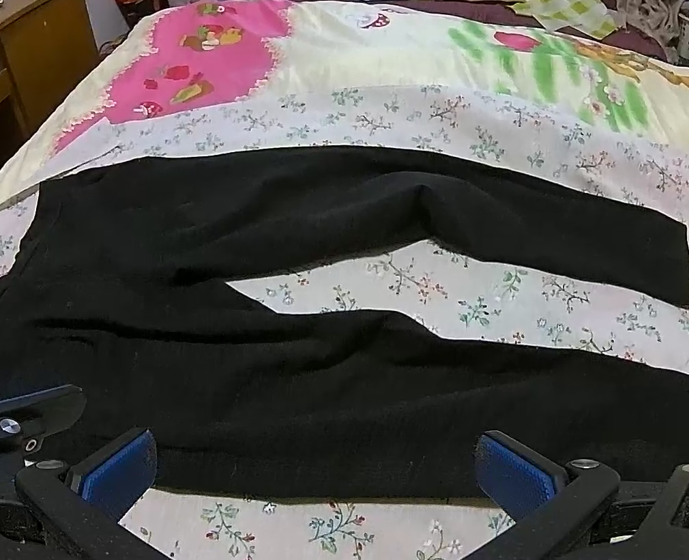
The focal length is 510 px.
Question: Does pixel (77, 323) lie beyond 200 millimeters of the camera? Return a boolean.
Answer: true

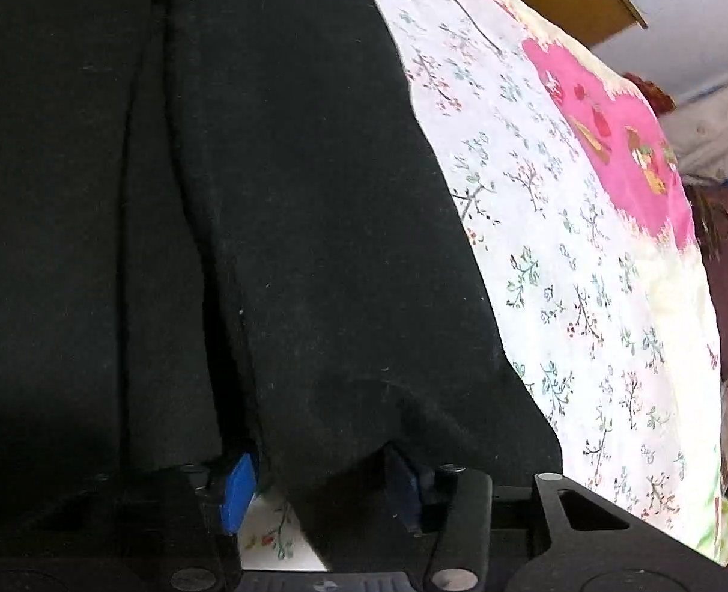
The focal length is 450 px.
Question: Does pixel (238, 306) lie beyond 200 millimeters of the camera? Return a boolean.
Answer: false

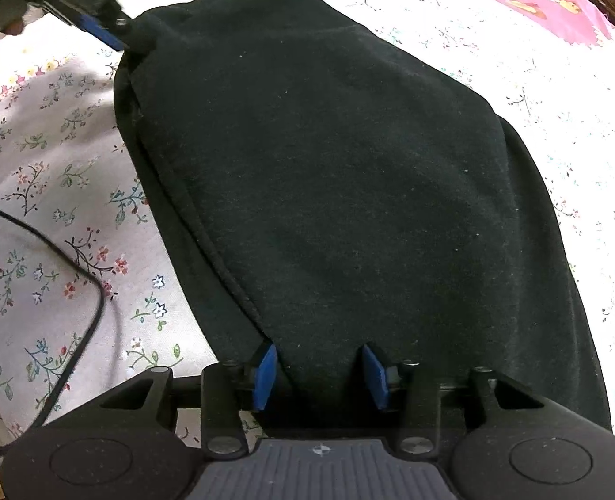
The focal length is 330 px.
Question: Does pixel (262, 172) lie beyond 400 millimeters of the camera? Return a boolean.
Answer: false

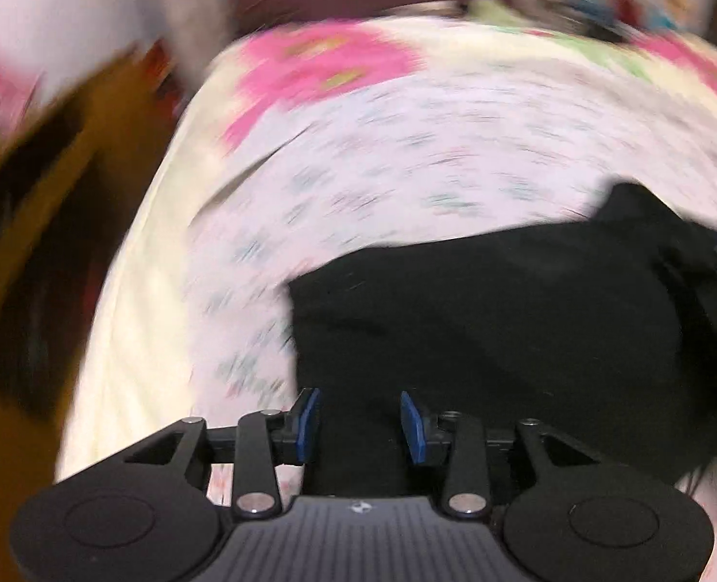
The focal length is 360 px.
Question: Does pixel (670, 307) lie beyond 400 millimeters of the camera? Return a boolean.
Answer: false

